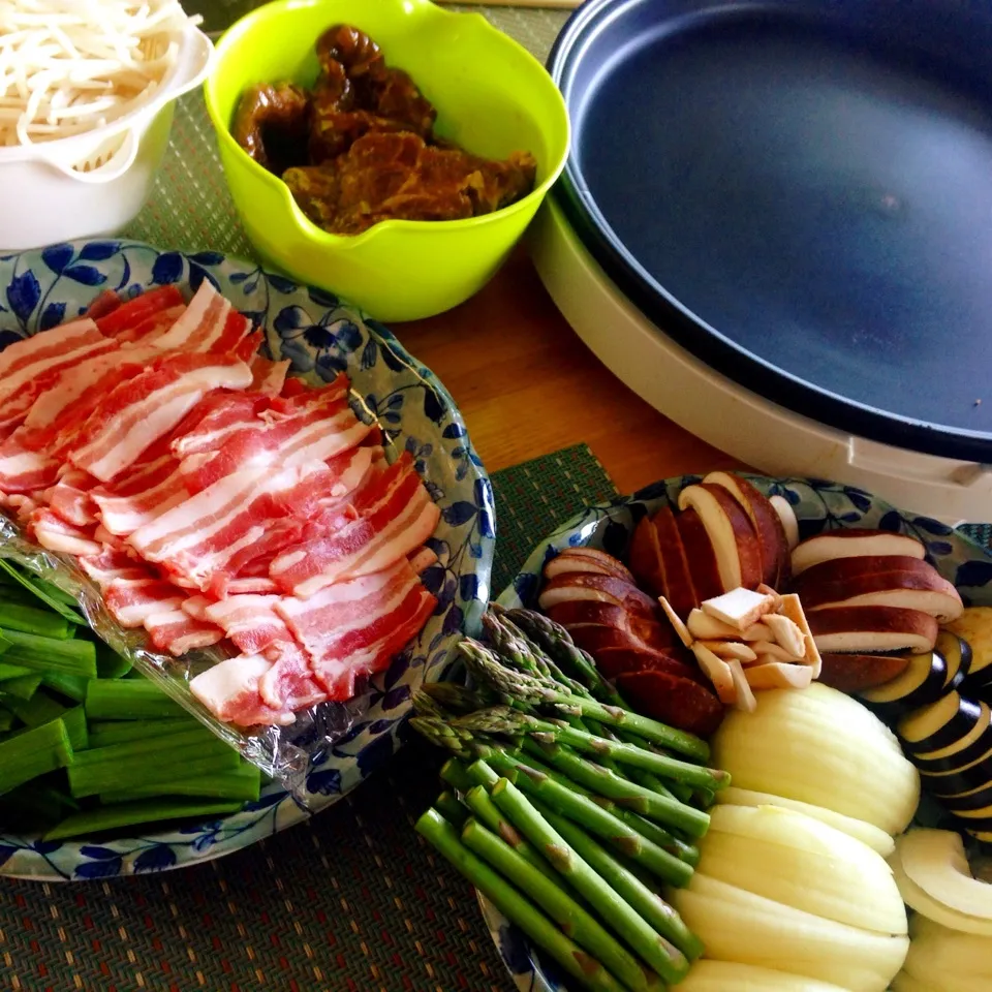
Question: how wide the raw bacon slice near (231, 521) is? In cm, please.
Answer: 3.4 centimeters

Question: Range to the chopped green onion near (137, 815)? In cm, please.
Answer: 50.6 centimeters

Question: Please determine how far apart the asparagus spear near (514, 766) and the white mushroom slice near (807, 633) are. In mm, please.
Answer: 137 millimeters

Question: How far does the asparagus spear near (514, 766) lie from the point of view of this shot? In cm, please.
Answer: 49.6 centimeters

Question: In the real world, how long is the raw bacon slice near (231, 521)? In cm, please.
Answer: 10.0 centimeters

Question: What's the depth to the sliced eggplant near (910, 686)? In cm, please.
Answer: 54.9 centimeters

